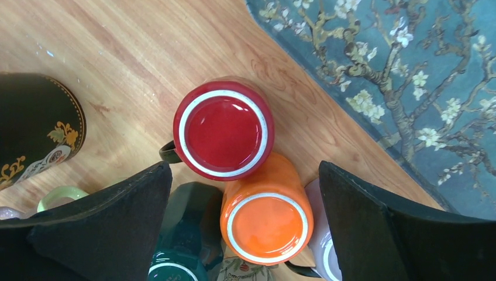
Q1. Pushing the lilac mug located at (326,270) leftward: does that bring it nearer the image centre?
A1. Yes.

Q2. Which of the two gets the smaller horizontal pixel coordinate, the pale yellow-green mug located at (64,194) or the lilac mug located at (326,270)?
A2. The pale yellow-green mug.

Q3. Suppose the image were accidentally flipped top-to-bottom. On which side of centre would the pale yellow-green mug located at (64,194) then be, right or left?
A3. Left.

